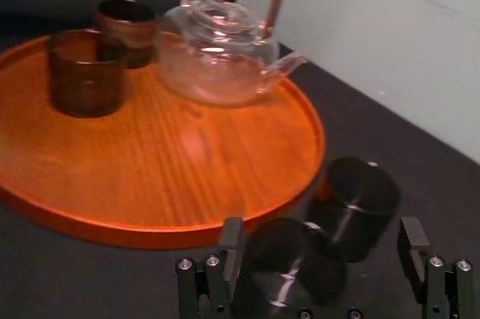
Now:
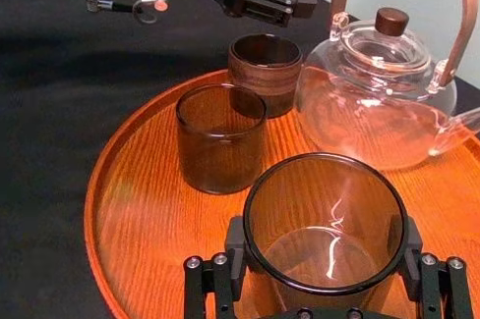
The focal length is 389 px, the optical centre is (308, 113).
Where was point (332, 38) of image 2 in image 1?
[183, 5]
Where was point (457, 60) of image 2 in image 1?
[272, 20]
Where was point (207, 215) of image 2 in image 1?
[75, 131]
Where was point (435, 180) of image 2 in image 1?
[263, 113]
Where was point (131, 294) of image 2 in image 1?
[9, 177]
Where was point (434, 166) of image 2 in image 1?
[264, 105]
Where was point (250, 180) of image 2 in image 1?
[113, 108]
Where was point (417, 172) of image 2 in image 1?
[250, 107]
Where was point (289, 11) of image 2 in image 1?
out of view
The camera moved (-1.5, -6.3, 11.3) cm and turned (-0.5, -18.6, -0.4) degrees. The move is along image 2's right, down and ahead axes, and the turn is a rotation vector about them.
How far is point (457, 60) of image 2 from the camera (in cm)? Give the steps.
In image 1: (272, 20)
Lens distortion: small
With the camera's turn undone = (272, 20) rotated by (0.5, 18.6, 0.4) degrees = (401, 14)
Disparity in x = 401 − 457 = -56 px
Pixels from centre = 401 − 308 = 93 px
Depth = (focal length × move right − pixels from centre × move ahead) ÷ disparity = (389 × (-1.5) − 93 × 11.3) ÷ (-56) = (-583.5 − 1050.9) ÷ (-56) = -1634.4 ÷ (-56) = 29.2 cm
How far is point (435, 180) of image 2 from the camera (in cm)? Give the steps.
In image 1: (263, 113)
Lens distortion: small
With the camera's turn undone = (263, 113) rotated by (0.5, 18.6, 0.4) degrees = (391, 110)
Disparity in y = 110 − 180 = -70 px
Pixels from centre = 110 − 113 = -3 px
Depth = (focal length × move down − pixels from centre × move ahead) ÷ disparity = (389 × (-6.3) − (-3) × 11.3) ÷ (-70) = (-2450.7 − (-33.9)) ÷ (-70) = -2416.8 ÷ (-70) = 34.5 cm
